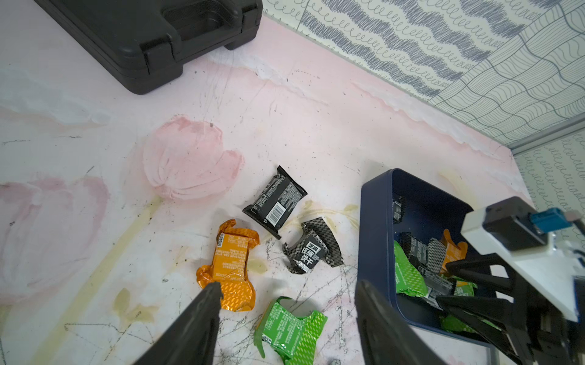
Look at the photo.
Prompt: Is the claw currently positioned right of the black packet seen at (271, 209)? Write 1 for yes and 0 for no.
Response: 1

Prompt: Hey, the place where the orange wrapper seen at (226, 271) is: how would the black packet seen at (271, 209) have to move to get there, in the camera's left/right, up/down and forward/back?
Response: left: 41 millimetres; down: 51 millimetres; back: 46 millimetres

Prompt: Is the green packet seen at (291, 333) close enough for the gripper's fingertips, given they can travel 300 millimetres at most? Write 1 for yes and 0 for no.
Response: 1

